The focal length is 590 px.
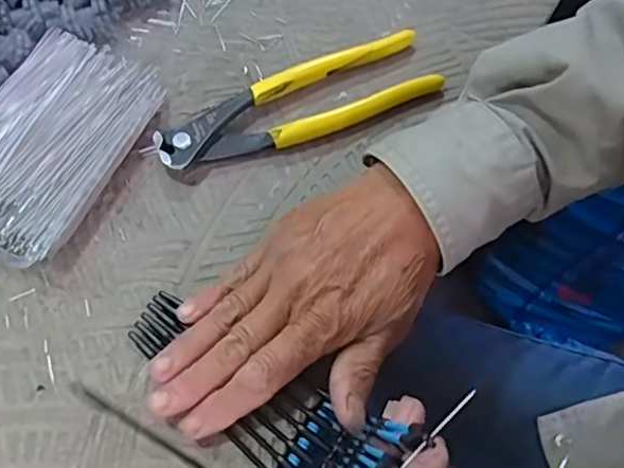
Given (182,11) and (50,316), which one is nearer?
(50,316)

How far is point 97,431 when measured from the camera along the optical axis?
28.1 cm

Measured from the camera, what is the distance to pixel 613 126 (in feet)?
0.851

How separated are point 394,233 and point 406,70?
136 millimetres

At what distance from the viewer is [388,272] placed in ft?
0.880

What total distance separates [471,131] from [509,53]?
4.2 cm

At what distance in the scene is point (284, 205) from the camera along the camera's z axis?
0.330 meters

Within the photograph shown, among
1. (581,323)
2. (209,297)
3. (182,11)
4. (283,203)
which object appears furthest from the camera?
(581,323)

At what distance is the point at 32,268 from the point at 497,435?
37.4 cm

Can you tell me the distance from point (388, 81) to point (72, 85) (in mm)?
184

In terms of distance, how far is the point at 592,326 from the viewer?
3.225ft

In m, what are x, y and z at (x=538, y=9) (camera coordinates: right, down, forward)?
(0.144, -0.143, 0.378)

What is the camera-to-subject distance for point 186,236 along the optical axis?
0.322 meters

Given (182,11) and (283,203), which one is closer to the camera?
(283,203)

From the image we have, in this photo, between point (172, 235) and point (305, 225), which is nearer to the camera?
point (305, 225)

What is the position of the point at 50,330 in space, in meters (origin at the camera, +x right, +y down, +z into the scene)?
(-0.133, 0.049, 0.302)

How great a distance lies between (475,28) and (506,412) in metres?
0.294

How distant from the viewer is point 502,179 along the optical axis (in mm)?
272

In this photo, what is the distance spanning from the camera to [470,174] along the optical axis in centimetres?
27.1

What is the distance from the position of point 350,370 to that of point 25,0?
29.8 centimetres

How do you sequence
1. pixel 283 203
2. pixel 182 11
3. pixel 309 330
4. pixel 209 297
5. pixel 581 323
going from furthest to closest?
pixel 581 323, pixel 182 11, pixel 283 203, pixel 209 297, pixel 309 330

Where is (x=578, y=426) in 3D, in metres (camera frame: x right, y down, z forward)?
(0.202, 0.146, 0.451)

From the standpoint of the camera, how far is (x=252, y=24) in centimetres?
37.8
